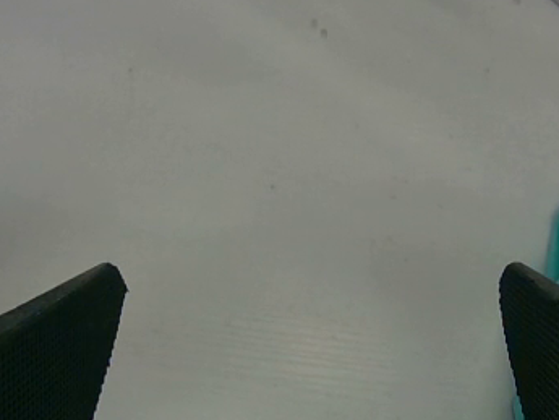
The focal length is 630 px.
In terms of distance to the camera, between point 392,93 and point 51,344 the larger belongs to point 392,93.
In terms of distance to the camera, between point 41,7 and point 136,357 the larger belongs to point 41,7.
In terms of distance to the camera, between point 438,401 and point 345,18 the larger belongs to point 345,18.
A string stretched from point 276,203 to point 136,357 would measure 12.9 centimeters.
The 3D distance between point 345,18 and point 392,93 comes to 7.1 centimeters.
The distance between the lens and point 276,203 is 42.2 centimeters.
